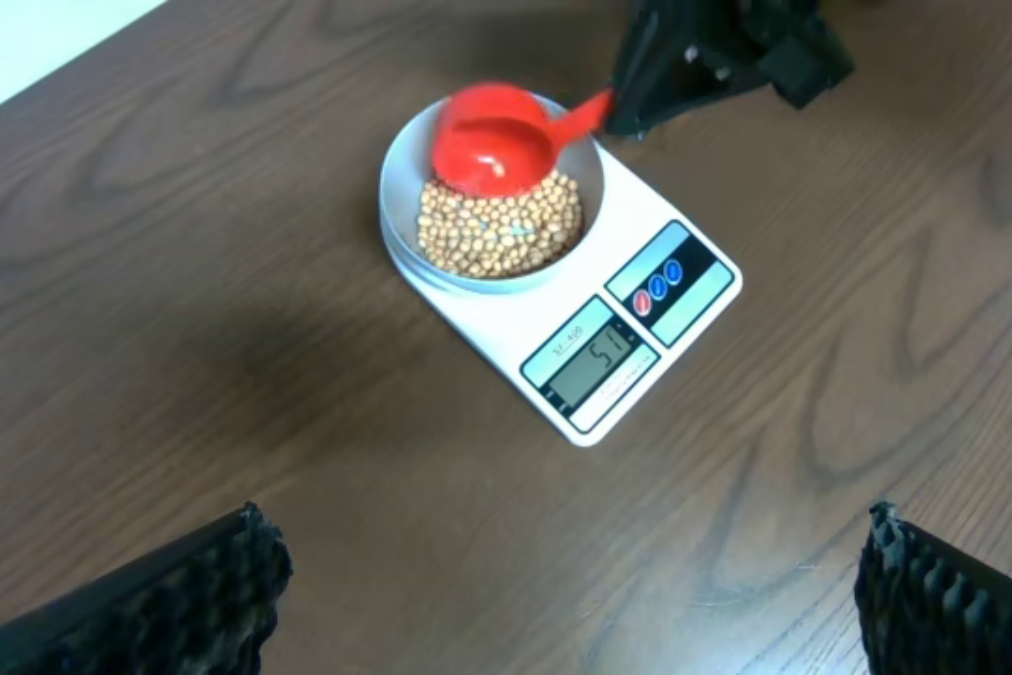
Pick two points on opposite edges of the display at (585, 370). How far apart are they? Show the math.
Actual span ~ 5.1 cm
Edges: (561, 395), (620, 336)
Span in the image = sqrt((620 - 561)**2 + (395 - 336)**2) = 83 px
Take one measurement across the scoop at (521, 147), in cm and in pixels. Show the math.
Actual span ~ 5.4 cm
Edges: (518, 193), (525, 90)
Span in the image = sqrt((525 - 518)**2 + (193 - 90)**2) = 103 px
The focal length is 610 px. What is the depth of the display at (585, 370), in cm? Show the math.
Distance from the camera = focal length * actual span / span in the image = 610 * 5.1 / 83 = 37.5 cm
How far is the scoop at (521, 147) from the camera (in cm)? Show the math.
Distance from the camera = focal length * actual span / span in the image = 610 * 5.4 / 103 = 32.0 cm
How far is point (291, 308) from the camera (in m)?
0.382
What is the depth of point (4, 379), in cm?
35.9
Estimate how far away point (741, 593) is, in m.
0.338
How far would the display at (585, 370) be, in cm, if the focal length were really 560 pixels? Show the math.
Distance from the camera = focal length * actual span / span in the image = 560 * 5.1 / 83 = 34.4 cm
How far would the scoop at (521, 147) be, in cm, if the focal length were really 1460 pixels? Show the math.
Distance from the camera = focal length * actual span / span in the image = 1460 * 5.4 / 103 = 76.5 cm
